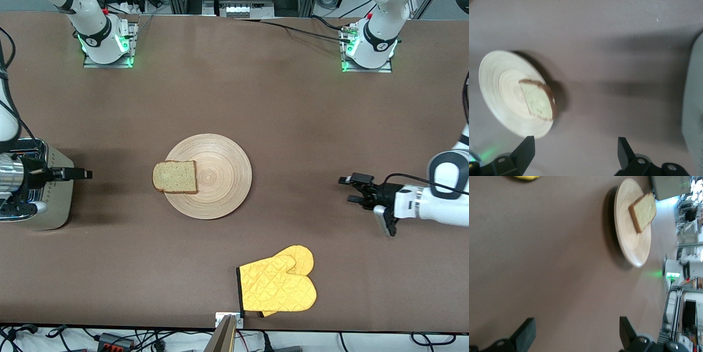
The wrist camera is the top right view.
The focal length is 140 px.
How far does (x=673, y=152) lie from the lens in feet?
1.16

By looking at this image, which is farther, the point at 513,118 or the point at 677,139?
the point at 513,118

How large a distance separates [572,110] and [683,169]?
35.0 centimetres

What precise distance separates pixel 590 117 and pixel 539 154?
0.33m

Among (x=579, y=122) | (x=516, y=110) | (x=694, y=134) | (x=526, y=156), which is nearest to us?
(x=526, y=156)

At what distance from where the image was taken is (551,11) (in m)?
0.33

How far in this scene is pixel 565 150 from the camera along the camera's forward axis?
51.1cm

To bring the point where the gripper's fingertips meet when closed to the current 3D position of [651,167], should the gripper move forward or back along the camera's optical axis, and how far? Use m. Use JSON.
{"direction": "back", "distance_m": 0.063}

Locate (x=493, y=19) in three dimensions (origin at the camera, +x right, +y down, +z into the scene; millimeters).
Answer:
(-273, -201, 409)

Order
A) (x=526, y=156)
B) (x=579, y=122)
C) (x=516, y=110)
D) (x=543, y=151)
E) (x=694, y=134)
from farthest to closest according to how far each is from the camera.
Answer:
(x=543, y=151)
(x=516, y=110)
(x=579, y=122)
(x=694, y=134)
(x=526, y=156)

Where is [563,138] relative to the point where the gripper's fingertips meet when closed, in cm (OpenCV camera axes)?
(-7.2, 11.4, 32.7)

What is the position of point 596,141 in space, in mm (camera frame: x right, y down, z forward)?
(29, 164, 437)

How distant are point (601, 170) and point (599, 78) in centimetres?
32.7

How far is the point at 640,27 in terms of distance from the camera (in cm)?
27.8

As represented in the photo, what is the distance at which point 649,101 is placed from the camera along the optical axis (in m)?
0.33

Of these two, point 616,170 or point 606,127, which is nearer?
point 606,127

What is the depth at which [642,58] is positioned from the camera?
29.9 centimetres

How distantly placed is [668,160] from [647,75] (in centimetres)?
23.7

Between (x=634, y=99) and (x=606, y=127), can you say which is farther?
(x=606, y=127)

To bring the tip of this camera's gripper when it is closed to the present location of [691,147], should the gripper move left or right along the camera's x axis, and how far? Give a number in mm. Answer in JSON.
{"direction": "right", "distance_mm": 180}

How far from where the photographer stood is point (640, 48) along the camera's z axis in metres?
0.29

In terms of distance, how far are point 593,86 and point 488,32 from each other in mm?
369

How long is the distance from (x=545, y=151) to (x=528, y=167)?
0.20m

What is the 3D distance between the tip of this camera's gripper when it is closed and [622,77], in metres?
0.21

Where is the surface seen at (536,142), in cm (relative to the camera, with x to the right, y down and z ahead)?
(-20.3, 21.4, 56.1)

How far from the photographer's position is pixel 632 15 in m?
0.28

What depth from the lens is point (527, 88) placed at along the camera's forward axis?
398mm
